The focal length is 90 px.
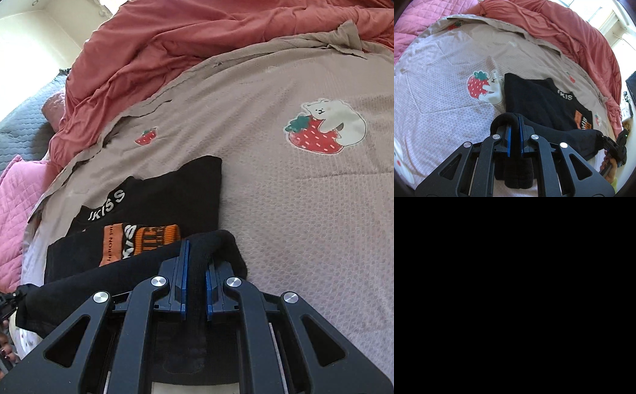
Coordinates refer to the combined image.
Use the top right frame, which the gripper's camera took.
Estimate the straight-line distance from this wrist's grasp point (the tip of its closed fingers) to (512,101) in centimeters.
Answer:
5.7

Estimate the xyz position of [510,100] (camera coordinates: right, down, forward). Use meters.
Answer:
(-0.008, 0.007, 0.182)

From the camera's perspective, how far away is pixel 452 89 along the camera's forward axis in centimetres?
15.6

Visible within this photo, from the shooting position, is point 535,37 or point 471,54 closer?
point 471,54

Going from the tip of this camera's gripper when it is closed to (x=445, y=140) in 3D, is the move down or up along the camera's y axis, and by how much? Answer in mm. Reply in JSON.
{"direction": "down", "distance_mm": 35}

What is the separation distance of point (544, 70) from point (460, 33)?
0.331 m

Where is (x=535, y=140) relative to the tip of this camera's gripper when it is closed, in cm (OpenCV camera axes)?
(1.8, 0.1, -6.1)

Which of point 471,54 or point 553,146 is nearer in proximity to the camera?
point 553,146

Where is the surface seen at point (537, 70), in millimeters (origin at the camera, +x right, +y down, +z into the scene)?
(75, -86, 291)

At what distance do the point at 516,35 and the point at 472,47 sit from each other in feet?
0.763

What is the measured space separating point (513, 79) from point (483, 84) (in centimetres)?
6.6

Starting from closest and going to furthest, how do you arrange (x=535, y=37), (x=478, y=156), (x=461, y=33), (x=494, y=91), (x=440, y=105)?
1. (x=478, y=156)
2. (x=440, y=105)
3. (x=494, y=91)
4. (x=461, y=33)
5. (x=535, y=37)

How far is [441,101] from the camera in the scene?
0.134 m

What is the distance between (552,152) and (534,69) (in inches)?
10.40

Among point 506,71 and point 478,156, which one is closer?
point 478,156

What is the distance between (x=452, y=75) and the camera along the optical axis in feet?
0.548

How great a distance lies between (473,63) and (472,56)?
29mm

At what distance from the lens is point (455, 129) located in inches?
4.87

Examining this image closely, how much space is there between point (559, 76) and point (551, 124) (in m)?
0.240

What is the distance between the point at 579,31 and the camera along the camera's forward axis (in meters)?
0.367

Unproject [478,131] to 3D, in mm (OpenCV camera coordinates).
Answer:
(-60, 57, 141)

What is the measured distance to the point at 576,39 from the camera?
0.419 meters

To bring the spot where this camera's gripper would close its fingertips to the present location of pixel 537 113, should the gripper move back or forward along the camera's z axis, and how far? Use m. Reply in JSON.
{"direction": "forward", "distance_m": 0.047}

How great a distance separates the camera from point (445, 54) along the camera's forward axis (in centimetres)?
17.6

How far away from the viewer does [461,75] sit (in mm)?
177

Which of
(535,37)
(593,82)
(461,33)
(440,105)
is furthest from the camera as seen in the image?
(593,82)

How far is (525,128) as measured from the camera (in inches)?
3.60
